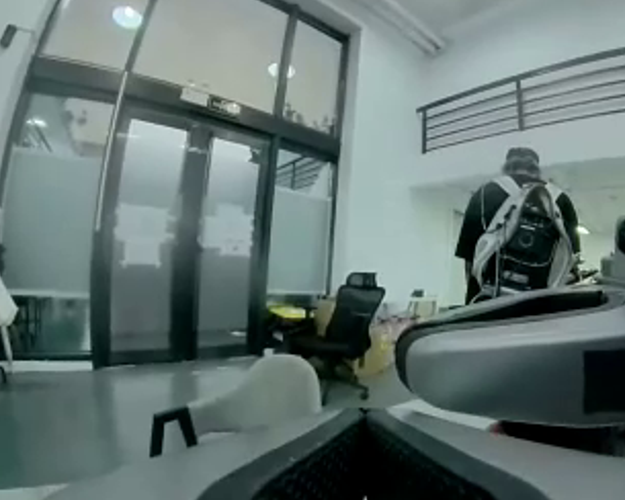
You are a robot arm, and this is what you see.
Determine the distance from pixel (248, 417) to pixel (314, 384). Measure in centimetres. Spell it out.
Twenty-six centimetres
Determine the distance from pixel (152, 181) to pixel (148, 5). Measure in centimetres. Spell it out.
One hundred eighty-nine centimetres
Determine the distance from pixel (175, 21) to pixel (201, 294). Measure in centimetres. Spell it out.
Two hundred eighty-four centimetres
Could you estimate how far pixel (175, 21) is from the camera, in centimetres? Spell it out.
Two hundred seventy-seven centimetres
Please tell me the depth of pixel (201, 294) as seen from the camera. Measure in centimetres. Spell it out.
Three hundred one centimetres
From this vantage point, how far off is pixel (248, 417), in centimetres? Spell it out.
Ninety centimetres
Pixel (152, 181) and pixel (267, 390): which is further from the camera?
Pixel (152, 181)
